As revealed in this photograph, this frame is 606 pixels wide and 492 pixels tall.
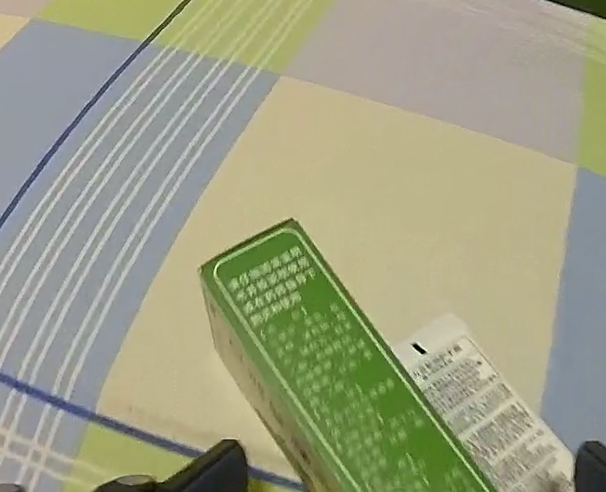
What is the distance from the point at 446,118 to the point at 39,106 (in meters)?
0.188

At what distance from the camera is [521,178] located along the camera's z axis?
0.256 metres

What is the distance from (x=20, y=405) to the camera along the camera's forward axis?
18.6cm

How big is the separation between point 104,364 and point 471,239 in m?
0.147

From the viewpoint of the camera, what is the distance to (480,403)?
19.6 cm

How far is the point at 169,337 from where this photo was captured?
8.02 inches

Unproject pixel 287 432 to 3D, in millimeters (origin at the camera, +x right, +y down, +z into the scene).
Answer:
(-5, 47, 151)

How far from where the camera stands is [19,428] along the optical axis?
182mm

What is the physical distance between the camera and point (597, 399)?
200 mm

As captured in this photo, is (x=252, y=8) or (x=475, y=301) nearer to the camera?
(x=475, y=301)

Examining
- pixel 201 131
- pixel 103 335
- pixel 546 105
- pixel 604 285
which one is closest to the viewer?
pixel 103 335

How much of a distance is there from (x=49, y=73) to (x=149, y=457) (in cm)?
19.0

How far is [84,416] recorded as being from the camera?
18.6 cm

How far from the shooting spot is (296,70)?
0.921 feet

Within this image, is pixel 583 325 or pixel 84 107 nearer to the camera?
pixel 583 325

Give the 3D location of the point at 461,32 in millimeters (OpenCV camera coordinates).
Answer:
(83, -119, 312)

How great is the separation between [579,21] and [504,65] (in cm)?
8.9

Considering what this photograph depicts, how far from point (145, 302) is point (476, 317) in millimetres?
120

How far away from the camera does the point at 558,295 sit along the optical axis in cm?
22.4

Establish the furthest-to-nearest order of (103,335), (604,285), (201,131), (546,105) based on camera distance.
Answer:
(546,105) > (201,131) > (604,285) > (103,335)

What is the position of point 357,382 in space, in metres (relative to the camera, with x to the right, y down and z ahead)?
(0.013, 0.032, 0.140)

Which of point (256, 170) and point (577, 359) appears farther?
point (256, 170)

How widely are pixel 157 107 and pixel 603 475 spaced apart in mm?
227
